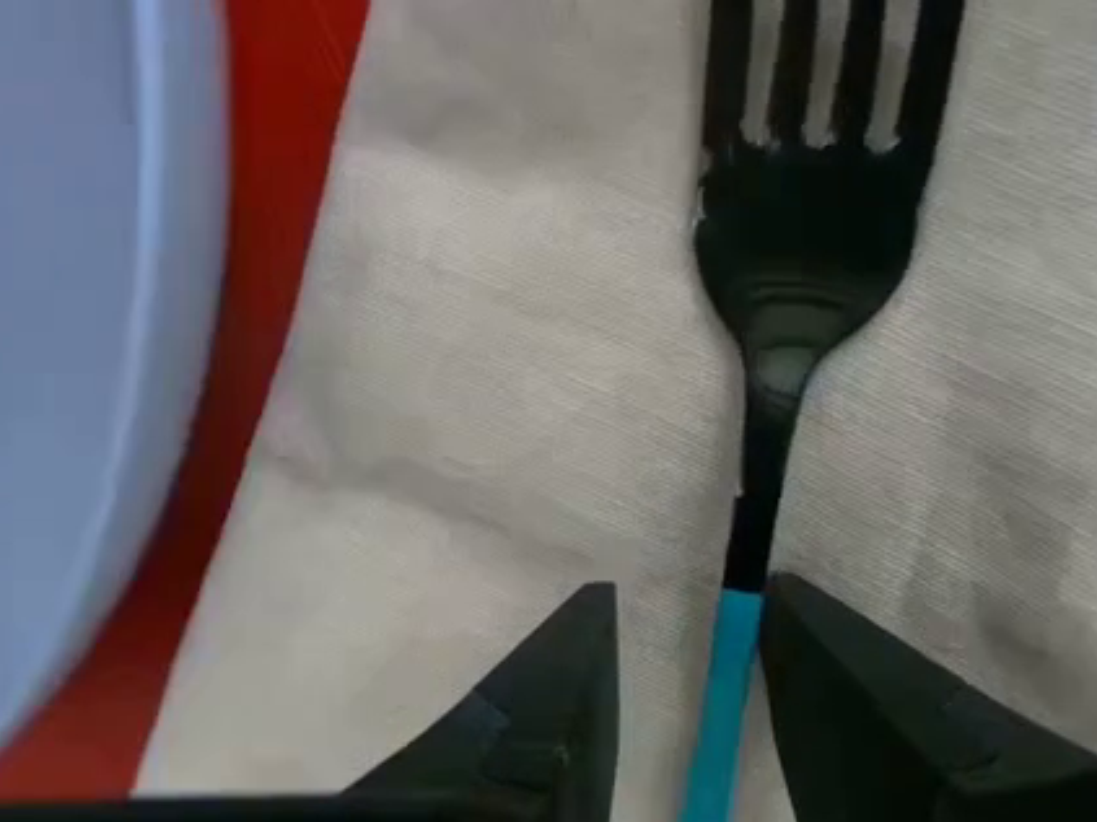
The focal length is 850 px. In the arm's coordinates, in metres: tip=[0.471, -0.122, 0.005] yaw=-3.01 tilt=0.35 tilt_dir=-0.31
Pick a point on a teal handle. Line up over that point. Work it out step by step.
Teal handle: at (722, 714)
Spot straight below the gripper: (693, 610)
Gap right in the picture ≈ 0.005 m
Gap up in the picture ≈ -0.010 m
Picture right, in the arm's axes = (cos(yaw), sin(yaw)) = (cos(-3.01), sin(-3.01)) = (-0.991, -0.131)
Picture up, in the arm's axes = (-sin(yaw), cos(yaw)) = (0.131, -0.991)
Move = gap right × picture right + gap up × picture up = 0.005 × (-0.991, -0.131) + (-0.010) × (0.131, -0.991) = (-0.006, 0.009) m
Target = tip + move = (0.471, -0.122) + (-0.006, 0.009) = (0.465, -0.113) m
Length of the move = √((-0.006)² + 0.009²) = 0.011 m
Lined up to begin with (within 0.02 m)? 0.011 < 0.02, so yes
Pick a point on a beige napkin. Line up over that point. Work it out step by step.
Beige napkin: at (465, 390)
Spot straight below the gripper: (693, 610)
Gap right in the picture ≈ -0.026 m
Gap up in the picture ≈ 0.029 m
Picture right, in the arm's axes = (cos(yaw), sin(yaw)) = (cos(-3.01), sin(-3.01)) = (-0.991, -0.131)
Picture up, in the arm's axes = (-sin(yaw), cos(yaw)) = (0.131, -0.991)
Move = gap right × picture right + gap up × picture up = -0.026 × (-0.991, -0.131) + 0.029 × (0.131, -0.991) = (0.030, -0.025) m
Target = tip + move = (0.471, -0.122) + (0.030, -0.025) = (0.501, -0.147) m
Length of the move = √(0.030² + (-0.025)²) = 0.039 m
Lined up to begin with (within 0.02 m)? 0.039 ≥ 0.02, so no
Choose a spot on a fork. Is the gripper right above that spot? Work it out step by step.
Fork: at (805, 234)
Spot straight below the gripper: (693, 610)
Gap right in the picture ≈ 0.012 m
Gap up in the picture ≈ 0.047 m
Picture right, in the arm's axes = (cos(yaw), sin(yaw)) = (cos(-3.01), sin(-3.01)) = (-0.991, -0.131)
Picture up, in the arm's axes = (-sin(yaw), cos(yaw)) = (0.131, -0.991)
Move = gap right × picture right + gap up × picture up = 0.012 × (-0.991, -0.131) + 0.047 × (0.131, -0.991) = (-0.006, -0.048) m
Target = tip + move = (0.471, -0.122) + (-0.006, -0.048) = (0.465, -0.170) m
Length of the move = √((-0.006)² + (-0.048)²) = 0.048 m
Lined up (within 0.02 m)? 0.048 ≥ 0.02, so no
